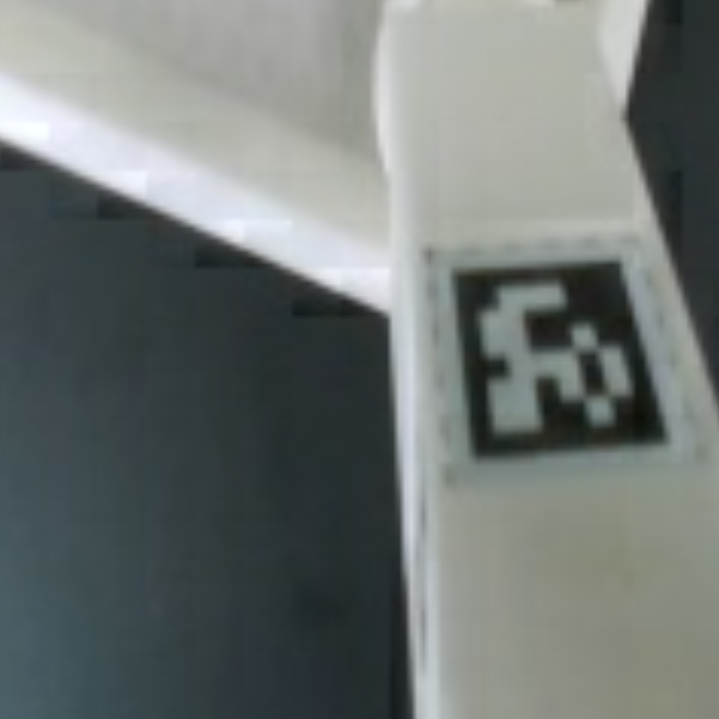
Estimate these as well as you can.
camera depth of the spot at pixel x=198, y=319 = 20.8cm
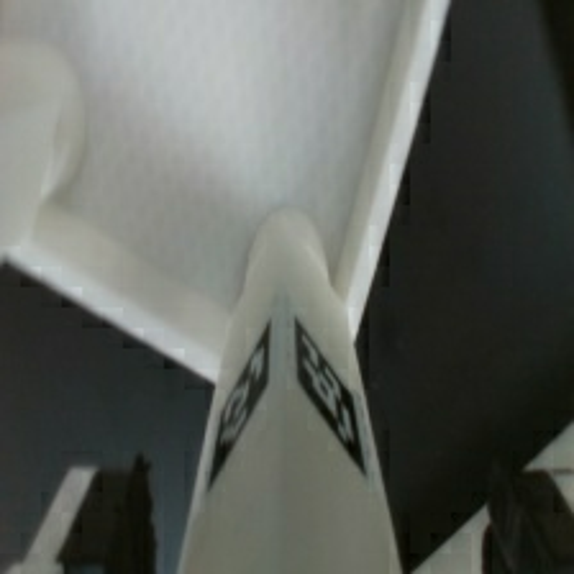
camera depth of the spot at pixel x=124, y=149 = 16.4cm
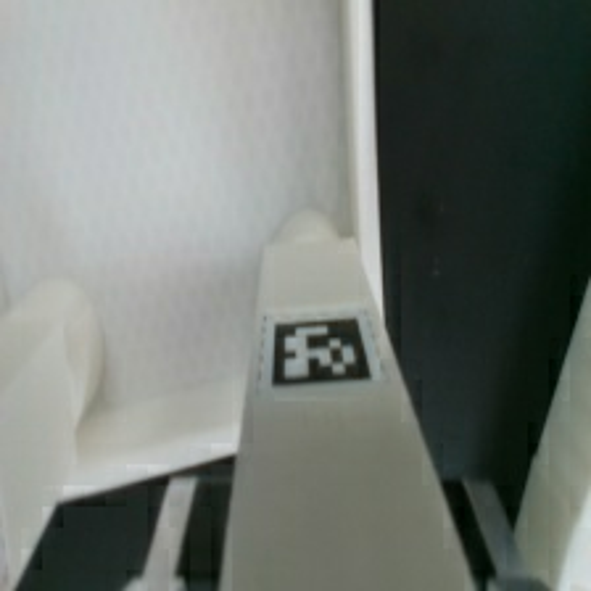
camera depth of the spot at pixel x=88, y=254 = 17.2cm
